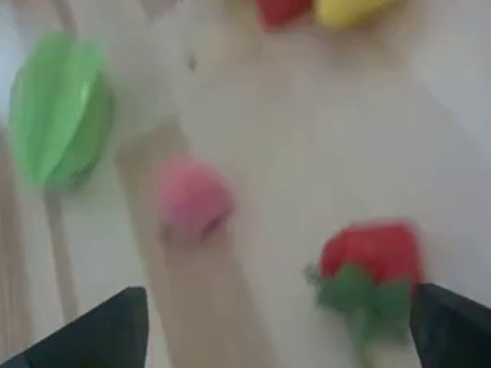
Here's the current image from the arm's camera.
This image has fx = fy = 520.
Question: Measuring in pixels up from the bottom edge of the photo, is the strawberry at x=365, y=275 at a lesser height than the green toy vegetable at x=60, y=95?
Answer: yes

Question: Is it false that the green toy vegetable at x=60, y=95 sits right of the photo's centre?
Answer: yes

Question: Subtracting the camera distance of the green toy vegetable at x=60, y=95 from that of the strawberry at x=365, y=275, is the result positive or negative?
Answer: negative

Question: If the green toy vegetable at x=60, y=95 is towed to the right on screen, is it being pulled toward the strawberry at x=365, y=275?
Answer: yes

Question: Suppose a cable pulls the strawberry at x=365, y=275 and the green toy vegetable at x=60, y=95 toward the lens at the same speed. Does the strawberry at x=365, y=275 arrive first?
Answer: yes

Question: To back away from the strawberry at x=365, y=275, should the gripper move toward the left or right side of the image?
Answer: left

